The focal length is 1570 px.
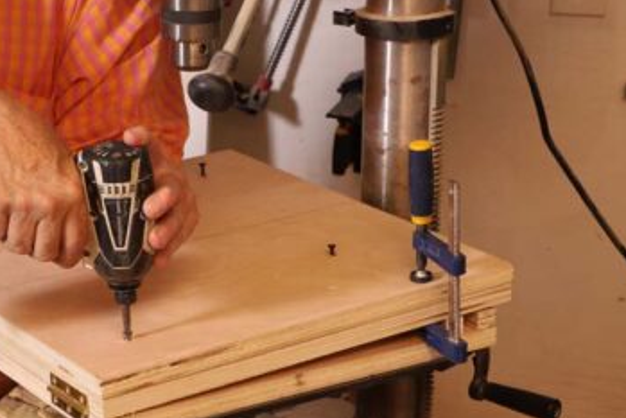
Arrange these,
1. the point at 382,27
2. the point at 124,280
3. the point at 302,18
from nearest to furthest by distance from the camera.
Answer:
the point at 124,280 → the point at 382,27 → the point at 302,18

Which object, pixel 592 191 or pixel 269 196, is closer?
pixel 269 196

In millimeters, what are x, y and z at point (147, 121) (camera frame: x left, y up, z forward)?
(157, 84, 1496)

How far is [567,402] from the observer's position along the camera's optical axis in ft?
7.14

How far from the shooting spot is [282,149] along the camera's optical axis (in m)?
2.13

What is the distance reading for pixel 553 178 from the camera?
82.1 inches

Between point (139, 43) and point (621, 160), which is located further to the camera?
point (621, 160)

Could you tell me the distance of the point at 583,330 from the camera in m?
2.14

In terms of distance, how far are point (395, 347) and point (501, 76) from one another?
88cm

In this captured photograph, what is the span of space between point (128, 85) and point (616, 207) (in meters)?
0.83

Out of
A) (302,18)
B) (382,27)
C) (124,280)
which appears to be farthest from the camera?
(302,18)

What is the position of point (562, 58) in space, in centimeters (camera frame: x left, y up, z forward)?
(-32, 19, 203)

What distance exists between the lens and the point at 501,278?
127 centimetres

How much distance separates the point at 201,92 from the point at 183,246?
29 cm

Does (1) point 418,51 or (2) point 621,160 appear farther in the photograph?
(2) point 621,160

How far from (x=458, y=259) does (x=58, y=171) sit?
1.02 ft

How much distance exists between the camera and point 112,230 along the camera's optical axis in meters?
1.14

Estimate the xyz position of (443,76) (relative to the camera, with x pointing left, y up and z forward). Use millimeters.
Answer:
(-119, 120, 1437)

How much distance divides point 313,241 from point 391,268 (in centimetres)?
9

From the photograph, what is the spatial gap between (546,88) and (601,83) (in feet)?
0.23

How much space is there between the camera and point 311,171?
2.13 m

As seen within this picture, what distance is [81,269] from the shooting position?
1275 millimetres

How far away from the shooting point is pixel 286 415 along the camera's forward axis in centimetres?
145
